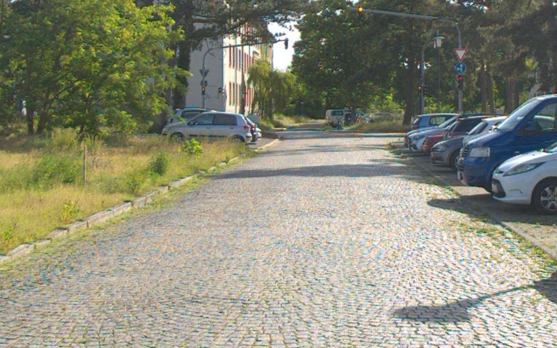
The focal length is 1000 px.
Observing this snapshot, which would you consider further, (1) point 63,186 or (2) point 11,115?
(2) point 11,115

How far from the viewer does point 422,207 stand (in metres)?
16.7

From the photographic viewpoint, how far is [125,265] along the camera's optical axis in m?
10.5

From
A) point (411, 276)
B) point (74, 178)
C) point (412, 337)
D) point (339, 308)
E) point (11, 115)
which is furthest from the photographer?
point (11, 115)

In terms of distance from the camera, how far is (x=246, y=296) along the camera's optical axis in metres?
8.43

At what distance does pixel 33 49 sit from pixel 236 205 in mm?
23535

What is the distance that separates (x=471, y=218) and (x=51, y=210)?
6.30 metres

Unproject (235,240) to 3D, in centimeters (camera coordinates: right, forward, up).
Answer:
(-50, 1212, -76)

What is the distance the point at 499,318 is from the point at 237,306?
6.73 ft

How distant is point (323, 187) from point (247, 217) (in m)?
5.35

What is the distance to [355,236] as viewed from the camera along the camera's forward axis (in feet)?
40.6

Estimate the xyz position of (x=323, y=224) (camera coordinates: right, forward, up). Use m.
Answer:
(0.63, 14.01, -0.66)

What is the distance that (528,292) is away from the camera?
8.72 metres

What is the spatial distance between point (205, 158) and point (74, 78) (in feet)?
50.5

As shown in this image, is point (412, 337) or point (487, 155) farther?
point (487, 155)

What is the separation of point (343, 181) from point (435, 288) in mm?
13427

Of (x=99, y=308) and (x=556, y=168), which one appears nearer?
(x=99, y=308)

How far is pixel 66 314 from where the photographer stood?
802 cm

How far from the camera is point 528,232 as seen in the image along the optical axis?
1339cm

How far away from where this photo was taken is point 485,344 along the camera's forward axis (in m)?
6.75

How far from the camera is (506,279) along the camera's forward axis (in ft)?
30.7

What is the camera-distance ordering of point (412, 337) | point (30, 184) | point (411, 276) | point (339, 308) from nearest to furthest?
1. point (412, 337)
2. point (339, 308)
3. point (411, 276)
4. point (30, 184)

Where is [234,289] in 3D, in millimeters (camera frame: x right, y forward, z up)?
(-377, 8734, -944)
